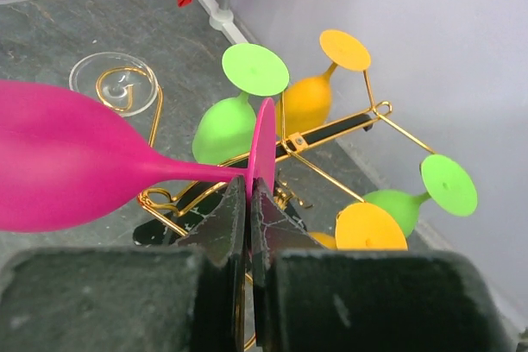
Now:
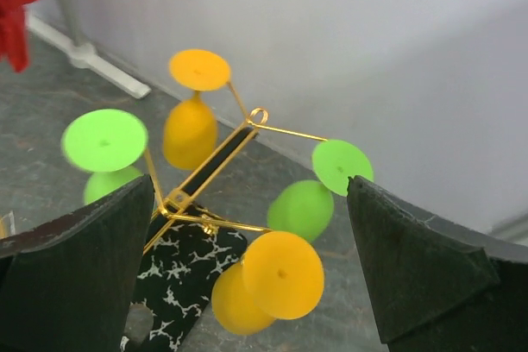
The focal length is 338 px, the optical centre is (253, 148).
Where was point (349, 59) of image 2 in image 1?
[479, 99]
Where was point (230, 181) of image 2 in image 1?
[308, 174]
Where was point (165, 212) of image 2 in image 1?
[286, 146]
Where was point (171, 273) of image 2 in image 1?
hidden
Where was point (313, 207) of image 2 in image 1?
[398, 215]
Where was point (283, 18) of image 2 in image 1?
[428, 39]
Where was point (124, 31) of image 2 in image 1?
[267, 9]
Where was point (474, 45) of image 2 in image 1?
out of view
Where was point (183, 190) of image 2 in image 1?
[303, 137]
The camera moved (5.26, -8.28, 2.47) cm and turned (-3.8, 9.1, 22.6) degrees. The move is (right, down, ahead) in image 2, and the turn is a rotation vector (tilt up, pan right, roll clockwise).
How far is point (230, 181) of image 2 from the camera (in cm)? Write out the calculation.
Same point in image 1: (308, 174)
Lens distortion: small
Without the rotation = (308, 174) rotated by (3.8, -9.1, -22.6) degrees = (256, 139)
Parallax in y = 139 − 181 = -42 px
Pixels from centre = 139 − 148 = -9 px
Depth = (focal length × move down − pixels from centre × move ahead) ÷ parallax = (338 × (-8.28) − (-9) × 2.47) ÷ (-42) = (-2798.64 − (-22.23)) ÷ (-42) = -2776.41 ÷ (-42) = 66.1 cm
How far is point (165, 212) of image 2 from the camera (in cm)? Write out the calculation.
Same point in image 1: (286, 146)
Lens distortion: small
Without the rotation = (286, 146) rotated by (3.8, -9.1, -22.6) degrees = (226, 122)
Parallax in y = 122 − 212 = -90 px
Pixels from centre = 122 − 148 = -26 px
Depth = (focal length × move down − pixels from centre × move ahead) ÷ parallax = (338 × (-8.28) − (-26) × 2.47) ÷ (-90) = (-2798.64 − (-64.22)) ÷ (-90) = -2734.42 ÷ (-90) = 30.4 cm
